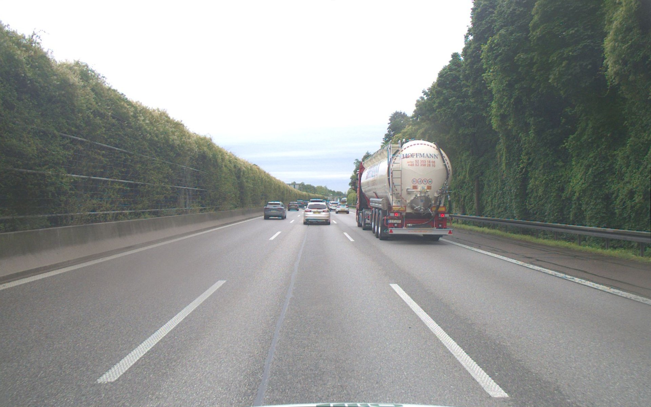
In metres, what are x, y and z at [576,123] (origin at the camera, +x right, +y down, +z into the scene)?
(11.21, -3.32, 24.99)

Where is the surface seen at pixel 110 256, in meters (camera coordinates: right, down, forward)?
(-5.93, 1.43, 14.70)

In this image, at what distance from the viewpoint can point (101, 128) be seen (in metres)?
17.0

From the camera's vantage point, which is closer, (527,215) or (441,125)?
(527,215)

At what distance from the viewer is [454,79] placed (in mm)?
36012

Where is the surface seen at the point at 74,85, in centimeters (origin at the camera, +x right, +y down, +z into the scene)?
(-631, -268, 1345)

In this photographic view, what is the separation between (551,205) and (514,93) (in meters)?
5.23

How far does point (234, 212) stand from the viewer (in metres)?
39.8

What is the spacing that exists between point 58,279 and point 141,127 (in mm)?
10010

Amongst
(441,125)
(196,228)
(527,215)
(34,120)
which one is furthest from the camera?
(441,125)

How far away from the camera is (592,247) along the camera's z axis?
59.7ft

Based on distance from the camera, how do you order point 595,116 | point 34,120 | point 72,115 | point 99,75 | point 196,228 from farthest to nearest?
point 196,228, point 595,116, point 99,75, point 72,115, point 34,120

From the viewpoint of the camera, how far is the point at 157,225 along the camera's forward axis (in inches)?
798

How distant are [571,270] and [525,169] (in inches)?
596

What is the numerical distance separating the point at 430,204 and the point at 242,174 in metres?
27.7

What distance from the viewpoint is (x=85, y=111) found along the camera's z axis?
48.4ft

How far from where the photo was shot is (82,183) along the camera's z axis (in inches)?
611

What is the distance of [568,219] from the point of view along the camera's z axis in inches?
983

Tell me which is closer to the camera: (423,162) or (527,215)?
(423,162)

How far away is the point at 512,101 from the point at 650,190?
798 cm

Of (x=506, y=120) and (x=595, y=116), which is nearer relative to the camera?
(x=595, y=116)

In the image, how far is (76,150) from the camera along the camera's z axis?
14.9m

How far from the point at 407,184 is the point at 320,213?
16360 millimetres
